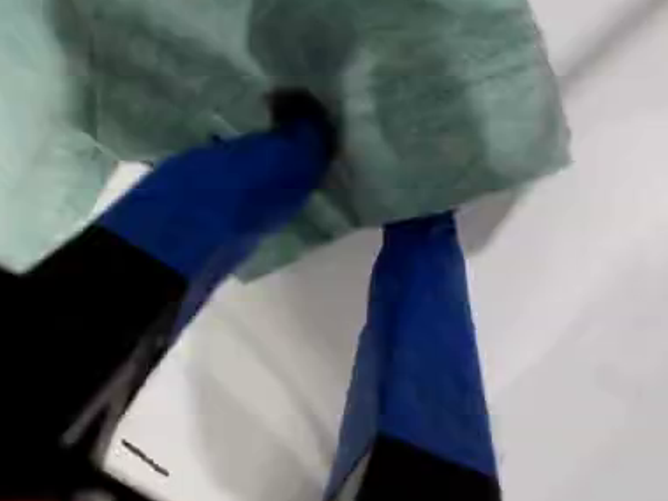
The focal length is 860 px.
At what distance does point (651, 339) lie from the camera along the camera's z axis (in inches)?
8.24

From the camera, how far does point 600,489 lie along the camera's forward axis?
9.49 inches

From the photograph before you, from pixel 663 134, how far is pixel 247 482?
17.6 centimetres

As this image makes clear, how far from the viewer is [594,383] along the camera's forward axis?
0.221 m

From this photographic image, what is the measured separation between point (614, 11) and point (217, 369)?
14.9 centimetres

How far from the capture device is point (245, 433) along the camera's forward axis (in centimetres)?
27.0

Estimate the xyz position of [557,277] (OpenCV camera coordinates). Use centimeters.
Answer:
(5.4, 0.7, 20.6)

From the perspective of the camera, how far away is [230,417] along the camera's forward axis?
0.269m

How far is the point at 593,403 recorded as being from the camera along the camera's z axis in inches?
8.84

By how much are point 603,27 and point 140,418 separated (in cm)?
19.0

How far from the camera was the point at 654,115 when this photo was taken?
17.8 centimetres

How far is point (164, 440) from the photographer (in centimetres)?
28.5

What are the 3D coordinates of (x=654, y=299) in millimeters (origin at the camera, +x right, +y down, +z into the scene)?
(77, 12, 202)

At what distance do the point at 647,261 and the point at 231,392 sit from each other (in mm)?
127

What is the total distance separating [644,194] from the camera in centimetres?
18.9

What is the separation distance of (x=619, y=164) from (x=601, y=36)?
1.17 inches

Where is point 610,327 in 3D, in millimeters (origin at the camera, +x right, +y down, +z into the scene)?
(68, 19, 210)
